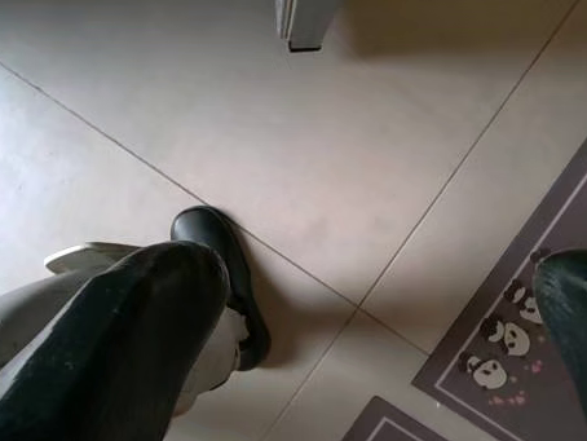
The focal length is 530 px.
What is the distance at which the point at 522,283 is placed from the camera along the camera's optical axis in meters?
0.622

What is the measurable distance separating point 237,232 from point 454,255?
0.263 meters

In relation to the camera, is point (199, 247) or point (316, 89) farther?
point (316, 89)

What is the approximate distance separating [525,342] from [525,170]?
214 mm

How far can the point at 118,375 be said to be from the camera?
0.066m

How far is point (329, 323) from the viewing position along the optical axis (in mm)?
635

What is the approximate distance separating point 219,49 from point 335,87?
138 millimetres

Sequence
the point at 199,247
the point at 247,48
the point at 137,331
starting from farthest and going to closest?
the point at 247,48 > the point at 199,247 > the point at 137,331

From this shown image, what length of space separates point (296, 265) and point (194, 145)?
0.184 metres

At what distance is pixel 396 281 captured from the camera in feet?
2.052

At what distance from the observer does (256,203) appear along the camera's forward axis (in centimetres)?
61.8

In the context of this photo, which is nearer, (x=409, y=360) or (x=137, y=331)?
(x=137, y=331)

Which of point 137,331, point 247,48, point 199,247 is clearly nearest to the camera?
point 137,331

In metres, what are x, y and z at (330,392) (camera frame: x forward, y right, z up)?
(0.644, 0.047, -0.212)

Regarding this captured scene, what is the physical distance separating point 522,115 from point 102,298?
24.63 inches

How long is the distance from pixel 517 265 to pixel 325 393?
0.285 m

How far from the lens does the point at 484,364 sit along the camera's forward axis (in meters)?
0.633

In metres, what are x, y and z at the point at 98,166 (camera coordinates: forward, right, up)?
(0.610, -0.220, 0.062)

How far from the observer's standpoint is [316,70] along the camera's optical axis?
0.594 metres

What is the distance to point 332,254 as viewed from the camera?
627 mm

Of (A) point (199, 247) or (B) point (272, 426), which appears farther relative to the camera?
(B) point (272, 426)

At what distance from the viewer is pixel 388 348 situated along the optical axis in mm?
637

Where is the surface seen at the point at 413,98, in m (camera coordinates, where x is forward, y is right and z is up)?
(0.601, 0.141, 0.143)
